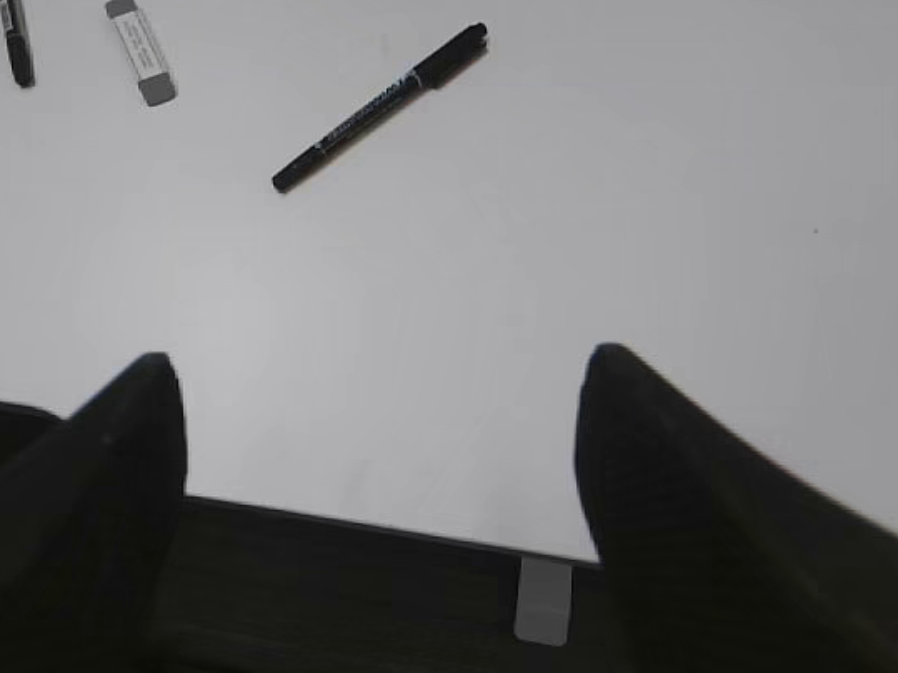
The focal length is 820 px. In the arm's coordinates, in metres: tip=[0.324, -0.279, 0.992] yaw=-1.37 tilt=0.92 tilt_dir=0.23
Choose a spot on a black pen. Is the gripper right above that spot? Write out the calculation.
Black pen: pixel (379, 104)
Going straight down, the gripper lands at: (406, 650)
Offset right in the image ~ -0.006 m
Offset up in the image ~ 0.210 m
Image right, in the arm's axes = (cos(yaw), sin(yaw)) = (cos(-1.37), sin(-1.37)) = (0.199, -0.980)
Image up, in the arm's axes = (-sin(yaw), cos(yaw)) = (0.980, 0.199)
Move = offset right * image right + offset up * image up = -0.006 * (0.199, -0.980) + 0.210 * (0.980, 0.199) = (0.205, 0.048) m
Target = tip + move = (0.324, -0.279) + (0.205, 0.048) = (0.529, -0.231) m
Distance to move = sqrt(0.205**2 + 0.048**2) = 0.211 m
Lined up (within 0.02 m)? 0.211 >= 0.02, so no
